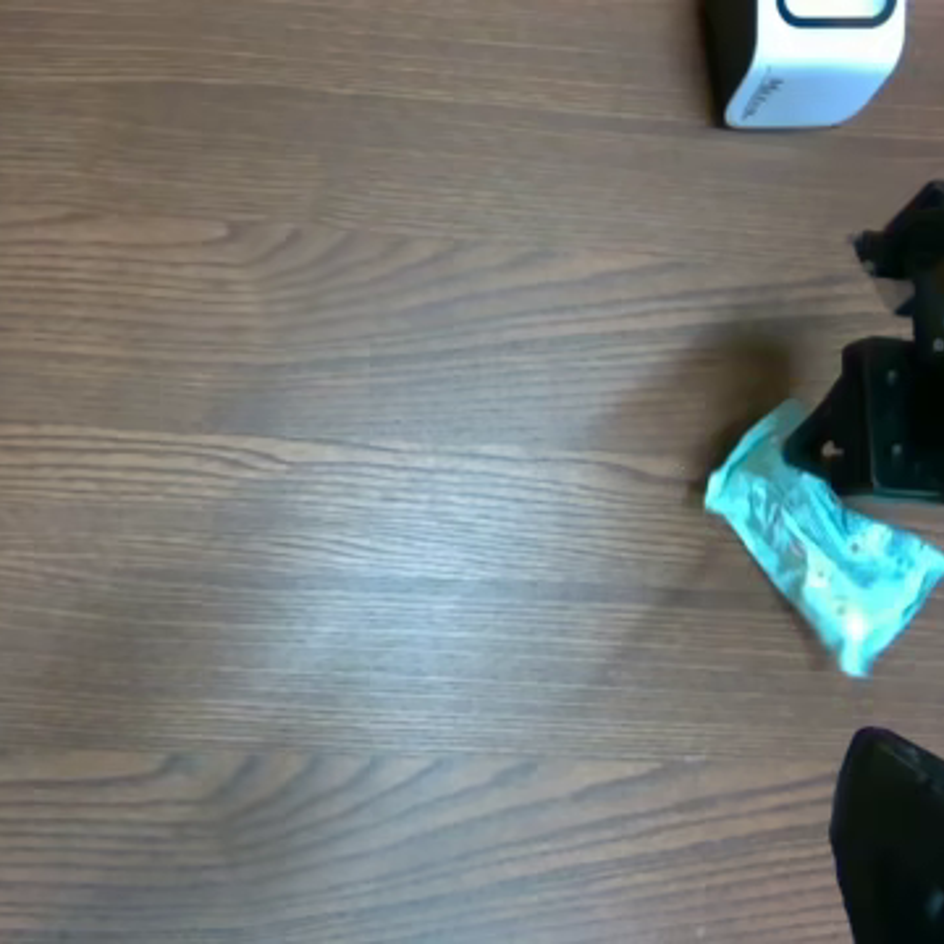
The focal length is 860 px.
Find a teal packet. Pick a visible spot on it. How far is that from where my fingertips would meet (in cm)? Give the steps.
Where the fingertips would meet: pixel (368, 775), depth ≈ 9.5 cm
Teal packet: pixel (856, 572), depth ≈ 43.5 cm
Ahead = object depth − fingertip depth = 43.5 − 9.5 = 34.0 cm
Right of the fingertips ≈ 24.7 cm
Down from the fingertips ≈ 1.7 cm
Total distance = √(ahead² + right² + down²) = √(34.0² + 24.7² + 1.7²) = 42.1 cm
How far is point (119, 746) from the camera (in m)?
0.413
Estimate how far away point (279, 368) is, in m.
0.460
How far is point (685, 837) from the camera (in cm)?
43.3
